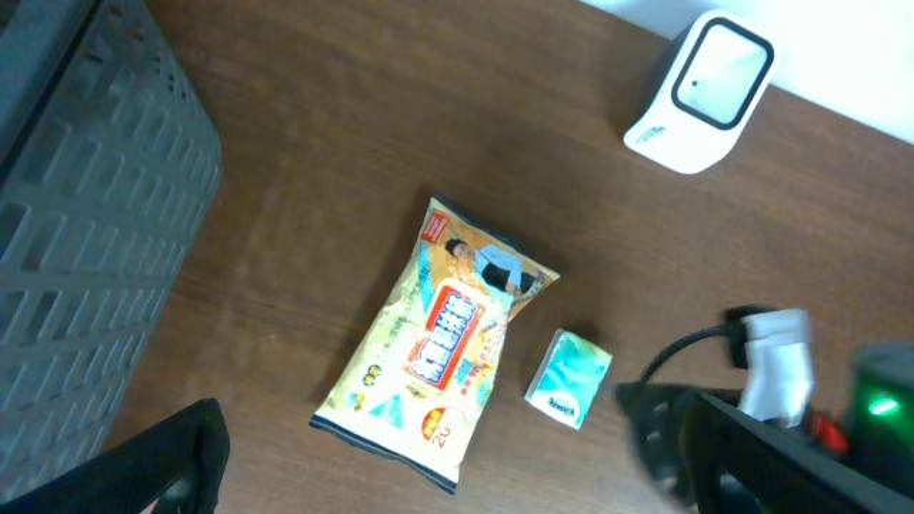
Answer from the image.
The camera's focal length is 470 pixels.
How far across, left or right, is the bag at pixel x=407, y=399 from the jaws? A rough figure will do. Write numbers in words. -> Forty-three millimetres left.
How much distance separates the camera from the grey lattice crate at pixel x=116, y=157? A rough figure will do. Write numbers in words. -> Two hundred thirty-three millimetres.
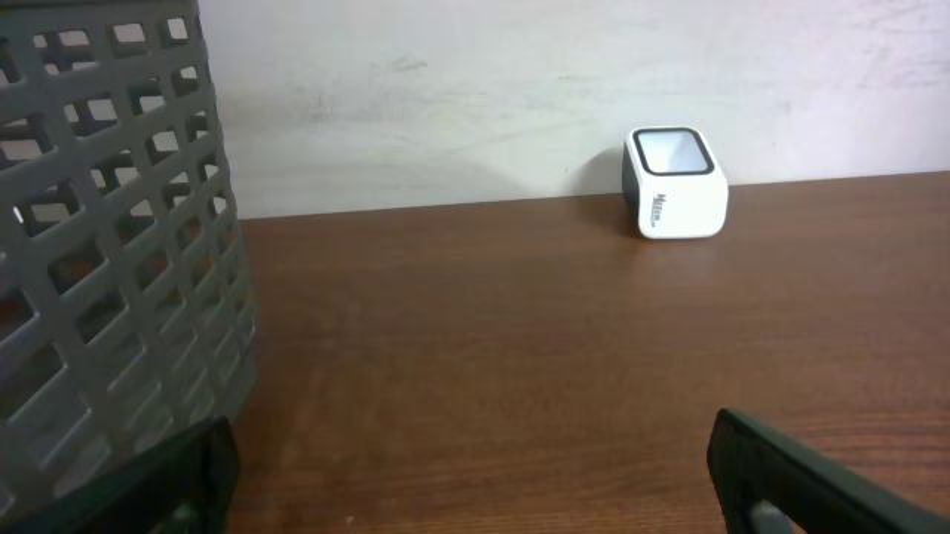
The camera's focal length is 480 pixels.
How far across, left or right, is the grey lattice crate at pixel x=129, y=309 from the jaws? A rough figure will do. Write numbers in words. -> One hundred fifty-eight millimetres left.
How much distance separates the camera from the grey lattice crate? A rough figure will do. Write numbers in words. -> Two hundred eighteen millimetres.
